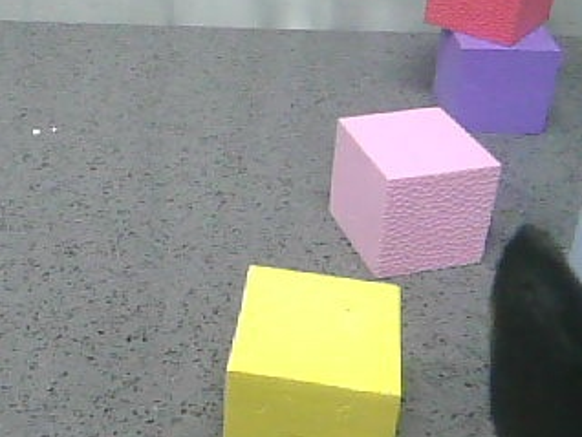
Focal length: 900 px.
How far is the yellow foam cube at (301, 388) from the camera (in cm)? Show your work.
True span ~ 5.9 cm
Edge pixels: (227, 378), (399, 402)
Apparent span = sqrt((399 - 227)**2 + (402 - 378)**2) = 174 px
Depth = focal length * true span / apparent span = 900 * 5.9 / 174 = 30.5 cm
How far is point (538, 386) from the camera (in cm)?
9.3
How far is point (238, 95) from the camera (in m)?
0.628
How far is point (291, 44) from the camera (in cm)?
70.8
